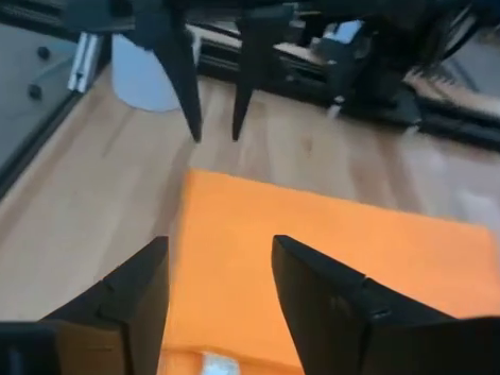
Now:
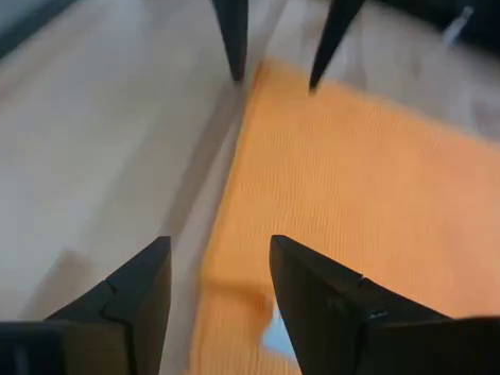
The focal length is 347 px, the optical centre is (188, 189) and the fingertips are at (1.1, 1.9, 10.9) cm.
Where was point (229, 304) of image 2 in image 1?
[182, 364]
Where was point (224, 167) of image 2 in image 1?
[173, 241]
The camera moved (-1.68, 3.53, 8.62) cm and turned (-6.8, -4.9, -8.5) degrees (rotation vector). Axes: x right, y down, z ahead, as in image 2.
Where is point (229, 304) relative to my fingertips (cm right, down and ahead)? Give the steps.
In image 1: (182, 364)
Lens distortion: small
Corrected for the turn = (182, 364) rotated by (6.8, 4.9, 8.5) degrees = (190, 315)
Shift in x = 190 - 229 = -39 px
Pixels from centre = 190 - 188 = 2 px
Depth = (focal length * move right - pixels from centre * move ahead) / shift = (347 * (-1.68) - 2 * 8.62) / (-39) = (-582.96 - 17.24) / (-39) = -600.2 / (-39) = 15.4 cm
Right of the camera = (x - centre x) * depth / focal length = (229 - 188) * 15.4 / 347 = 1.8 cm
Down from the camera = (y - centre y) * depth / focal length = (304 - 189) * 15.4 / 347 = 5.1 cm
Offset = (right, down, depth) - fingertips = (1.8, 5.1, 15.4) - (1.1, 1.9, 10.9) = (0.7, 3.2, 4.5) cm
Between the fingers? no
